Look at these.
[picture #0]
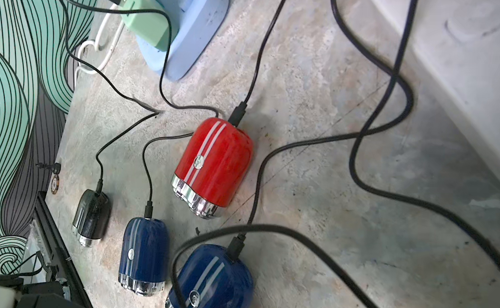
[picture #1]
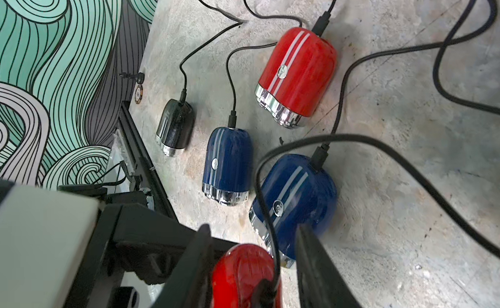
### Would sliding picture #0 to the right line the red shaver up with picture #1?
yes

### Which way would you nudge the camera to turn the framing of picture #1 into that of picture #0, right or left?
right

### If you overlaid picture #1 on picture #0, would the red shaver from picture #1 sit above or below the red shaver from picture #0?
above

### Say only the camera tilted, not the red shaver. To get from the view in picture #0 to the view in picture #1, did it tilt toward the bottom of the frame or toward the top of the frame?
toward the bottom of the frame

